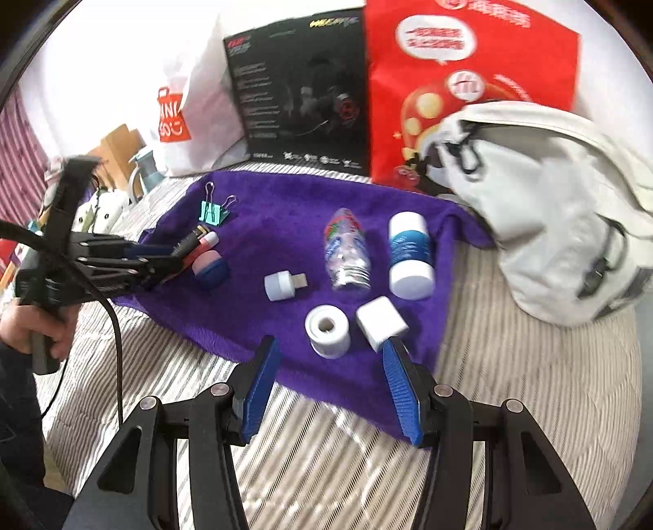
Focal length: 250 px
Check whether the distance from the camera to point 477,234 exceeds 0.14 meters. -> yes
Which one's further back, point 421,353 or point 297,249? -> point 297,249
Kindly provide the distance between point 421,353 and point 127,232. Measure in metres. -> 0.483 meters
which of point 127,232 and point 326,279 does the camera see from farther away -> point 127,232
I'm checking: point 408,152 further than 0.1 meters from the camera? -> yes
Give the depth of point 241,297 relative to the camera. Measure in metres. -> 0.225 meters
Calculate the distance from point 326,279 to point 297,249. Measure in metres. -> 0.050 meters
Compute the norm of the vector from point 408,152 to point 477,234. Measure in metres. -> 0.120 meters
